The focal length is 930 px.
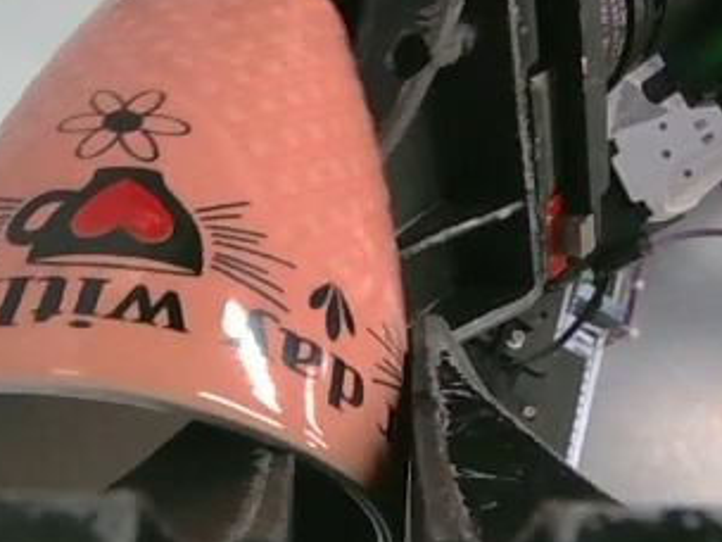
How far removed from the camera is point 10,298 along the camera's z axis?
9.6 cm

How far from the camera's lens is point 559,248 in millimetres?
217

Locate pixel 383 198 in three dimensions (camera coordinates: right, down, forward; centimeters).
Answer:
(0.3, -1.1, 13.6)

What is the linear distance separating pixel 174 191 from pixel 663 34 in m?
0.20

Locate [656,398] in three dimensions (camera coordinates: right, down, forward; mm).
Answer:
(243, 104, 766)

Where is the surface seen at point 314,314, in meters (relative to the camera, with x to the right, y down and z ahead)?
(-0.005, 0.005, 0.105)

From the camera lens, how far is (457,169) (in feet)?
0.68

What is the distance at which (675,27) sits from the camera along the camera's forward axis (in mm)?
265

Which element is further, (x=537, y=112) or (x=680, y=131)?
(x=680, y=131)

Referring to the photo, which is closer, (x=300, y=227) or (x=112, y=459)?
(x=300, y=227)

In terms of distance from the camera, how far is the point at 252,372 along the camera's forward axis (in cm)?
9.6

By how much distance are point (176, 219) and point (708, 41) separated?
236 mm

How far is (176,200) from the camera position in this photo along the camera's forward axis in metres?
0.10

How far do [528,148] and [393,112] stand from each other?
1.36 inches

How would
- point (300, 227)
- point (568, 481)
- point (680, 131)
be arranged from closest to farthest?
point (568, 481) < point (300, 227) < point (680, 131)

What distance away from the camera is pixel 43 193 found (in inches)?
4.17

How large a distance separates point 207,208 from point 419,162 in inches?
3.95

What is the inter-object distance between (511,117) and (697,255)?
71.8 centimetres

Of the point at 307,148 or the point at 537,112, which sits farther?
the point at 537,112

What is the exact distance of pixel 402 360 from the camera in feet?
0.40

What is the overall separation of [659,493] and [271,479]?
70.4cm

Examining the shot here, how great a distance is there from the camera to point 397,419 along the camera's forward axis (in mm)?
112

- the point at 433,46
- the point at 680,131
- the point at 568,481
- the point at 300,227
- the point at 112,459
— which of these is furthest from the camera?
the point at 680,131
